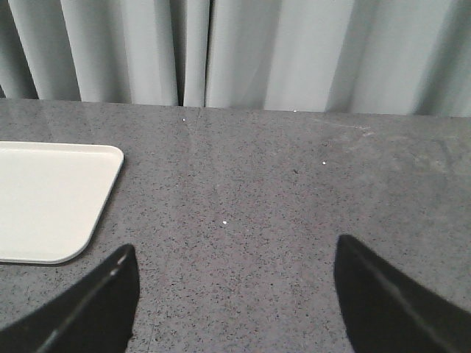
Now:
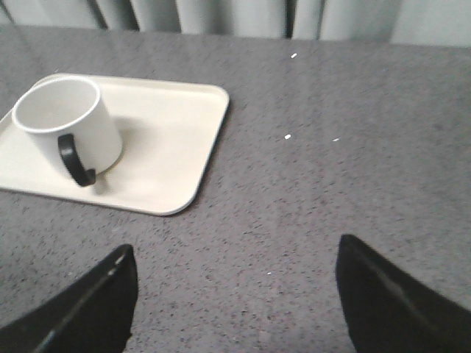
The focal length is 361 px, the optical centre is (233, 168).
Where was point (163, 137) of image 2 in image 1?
[58, 193]
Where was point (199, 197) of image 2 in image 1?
[93, 244]
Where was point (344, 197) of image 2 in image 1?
[223, 231]
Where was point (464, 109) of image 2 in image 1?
[314, 157]
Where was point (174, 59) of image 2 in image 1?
[73, 124]
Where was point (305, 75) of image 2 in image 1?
[192, 135]
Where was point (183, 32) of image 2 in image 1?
[82, 100]
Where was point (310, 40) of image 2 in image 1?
[198, 107]
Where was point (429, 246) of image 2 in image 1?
[289, 262]
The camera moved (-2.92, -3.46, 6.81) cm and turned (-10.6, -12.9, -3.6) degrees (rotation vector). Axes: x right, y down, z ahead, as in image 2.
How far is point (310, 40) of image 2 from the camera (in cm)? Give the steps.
Same point in image 1: (198, 107)
Lens distortion: small
With the camera's turn undone = (198, 107) rotated by (10.6, 12.9, 3.6) degrees = (286, 35)
Shift in x = 286 - 310 = -24 px
Pixels from centre = 286 - 233 = 53 px
Depth = (focal length · move right - pixels from centre · move ahead) / shift = (361 · (-2.92) - 53 · 6.81) / (-24) = (-1054.12 - 360.93) / (-24) = -1415.05 / (-24) = 59.0 cm
